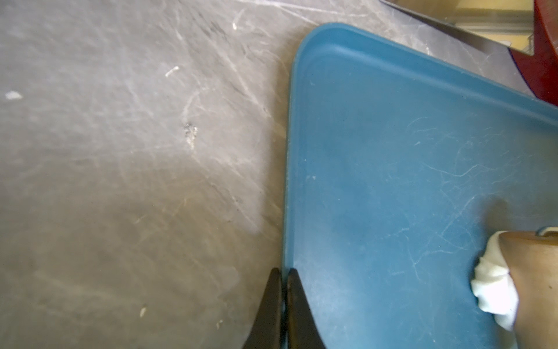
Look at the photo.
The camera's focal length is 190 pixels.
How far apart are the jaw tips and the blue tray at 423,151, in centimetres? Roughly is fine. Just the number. 12
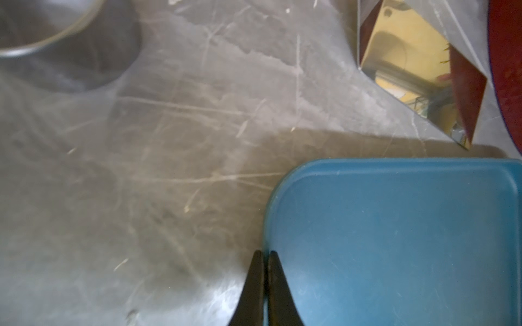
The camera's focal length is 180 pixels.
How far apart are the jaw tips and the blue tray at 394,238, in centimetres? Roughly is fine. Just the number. 11
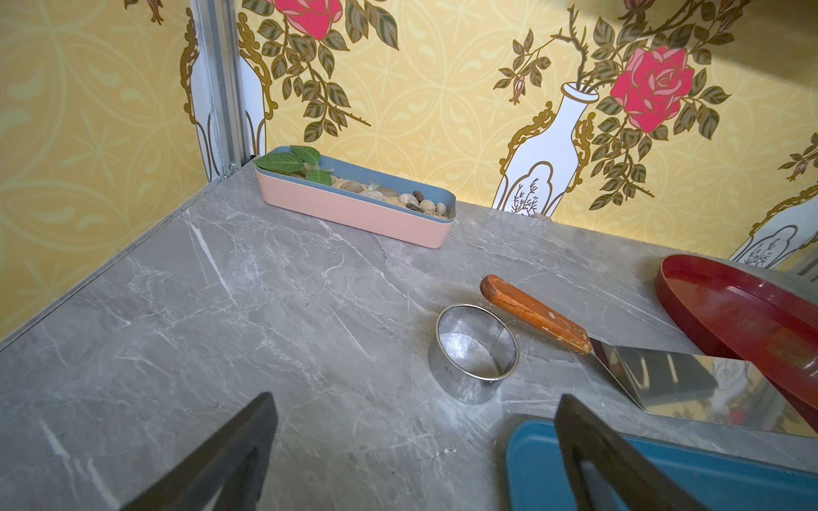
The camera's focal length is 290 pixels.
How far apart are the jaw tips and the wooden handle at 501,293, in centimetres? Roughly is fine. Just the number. 17
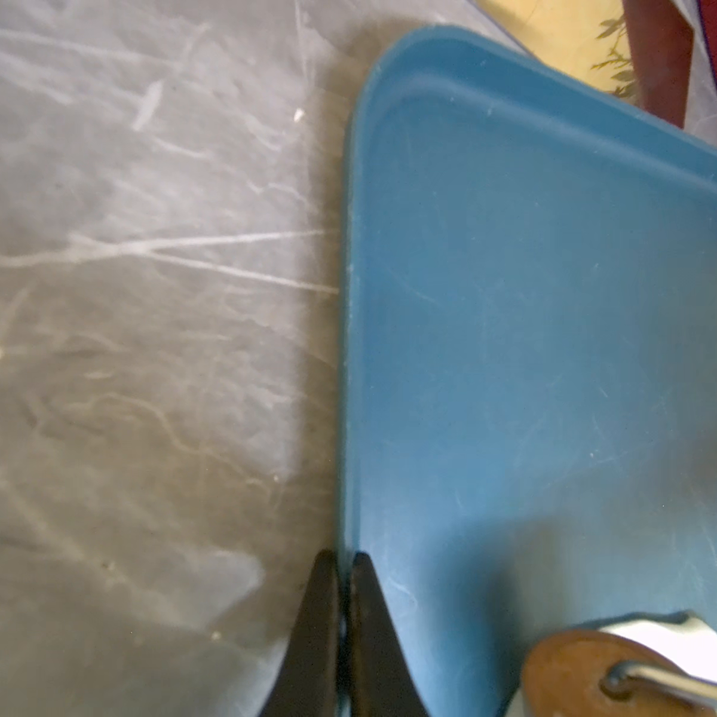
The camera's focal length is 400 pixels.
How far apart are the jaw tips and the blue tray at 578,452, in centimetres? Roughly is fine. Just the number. 9
